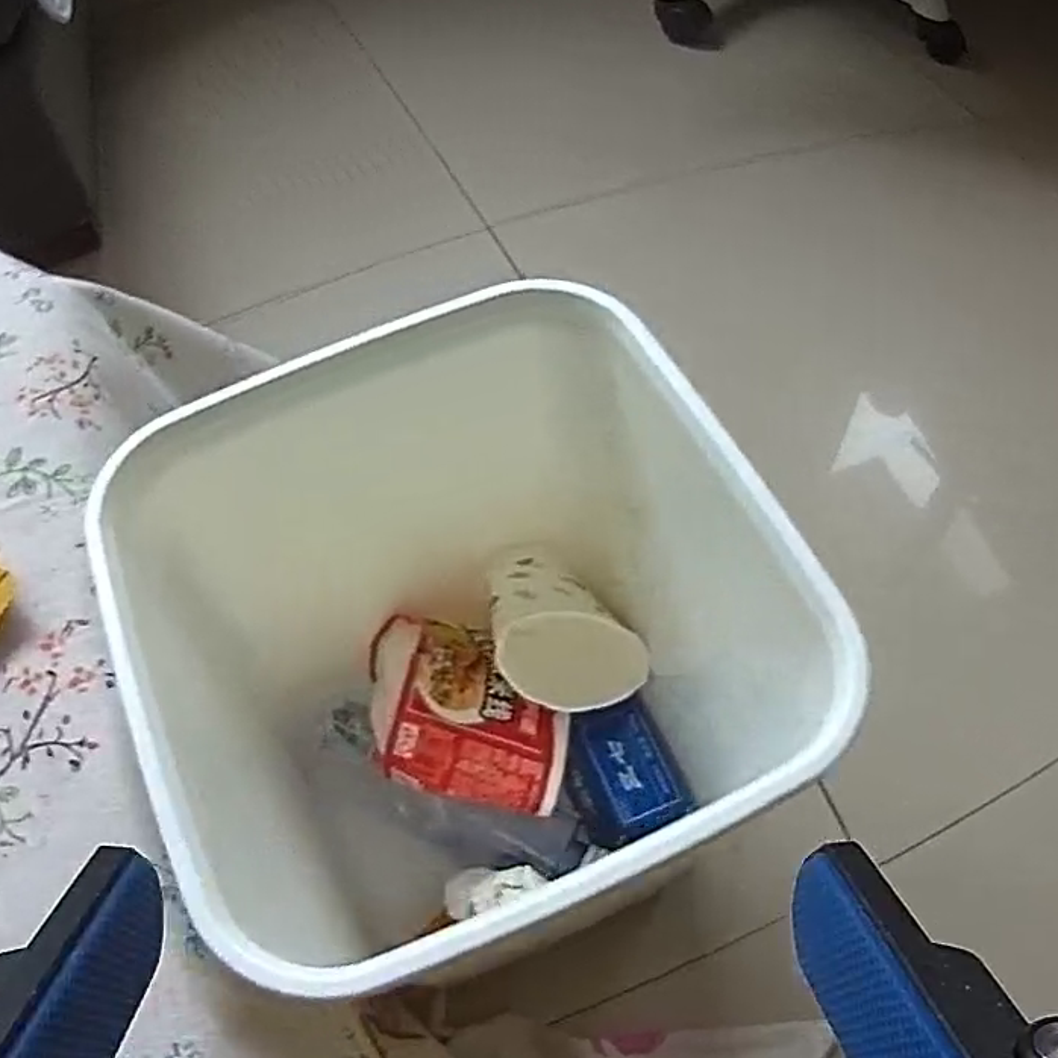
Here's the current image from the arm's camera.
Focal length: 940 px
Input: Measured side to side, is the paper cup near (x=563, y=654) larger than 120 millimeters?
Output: No
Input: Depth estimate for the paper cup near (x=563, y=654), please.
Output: About 44.7 centimeters
